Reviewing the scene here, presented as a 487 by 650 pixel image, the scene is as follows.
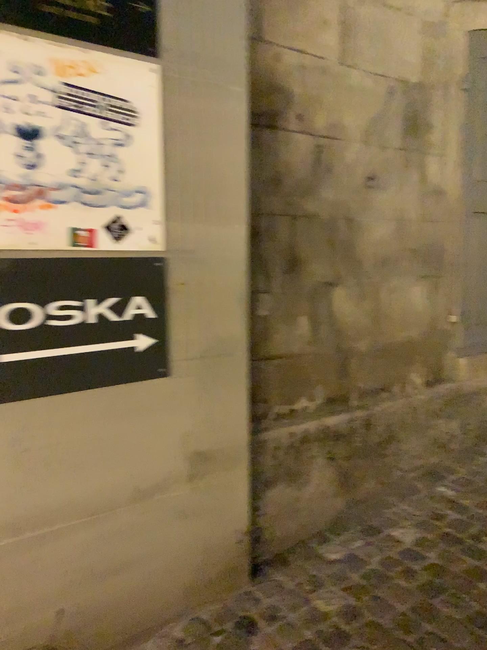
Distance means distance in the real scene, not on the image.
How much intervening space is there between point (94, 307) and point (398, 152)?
166 cm

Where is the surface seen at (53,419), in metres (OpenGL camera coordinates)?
(-0.56, -0.30, -1.59)

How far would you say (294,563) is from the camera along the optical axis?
2.19 metres

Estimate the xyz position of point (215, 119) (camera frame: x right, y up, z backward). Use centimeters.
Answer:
(-9, 68, -183)

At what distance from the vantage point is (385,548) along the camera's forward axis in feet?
7.32

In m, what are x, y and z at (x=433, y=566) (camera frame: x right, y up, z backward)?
(0.75, -0.97, -2.11)

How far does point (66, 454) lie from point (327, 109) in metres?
1.68

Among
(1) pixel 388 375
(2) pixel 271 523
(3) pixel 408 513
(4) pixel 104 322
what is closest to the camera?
(4) pixel 104 322

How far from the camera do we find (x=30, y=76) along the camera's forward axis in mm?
1462

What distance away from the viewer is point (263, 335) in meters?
2.17

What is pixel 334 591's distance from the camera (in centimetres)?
201

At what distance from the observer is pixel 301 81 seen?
7.06 ft

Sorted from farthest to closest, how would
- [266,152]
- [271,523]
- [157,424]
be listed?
[271,523] → [266,152] → [157,424]

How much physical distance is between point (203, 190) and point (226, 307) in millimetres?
418

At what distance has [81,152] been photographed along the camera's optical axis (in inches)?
61.3

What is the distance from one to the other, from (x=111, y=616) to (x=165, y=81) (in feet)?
5.73

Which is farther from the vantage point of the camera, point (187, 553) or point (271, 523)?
point (271, 523)

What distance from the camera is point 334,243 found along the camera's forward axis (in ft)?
7.72

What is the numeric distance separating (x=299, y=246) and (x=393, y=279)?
62cm

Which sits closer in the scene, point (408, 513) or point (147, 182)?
point (147, 182)

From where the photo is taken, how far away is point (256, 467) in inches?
86.6

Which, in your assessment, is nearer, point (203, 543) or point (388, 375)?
point (203, 543)

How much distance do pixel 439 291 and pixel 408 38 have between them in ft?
4.06
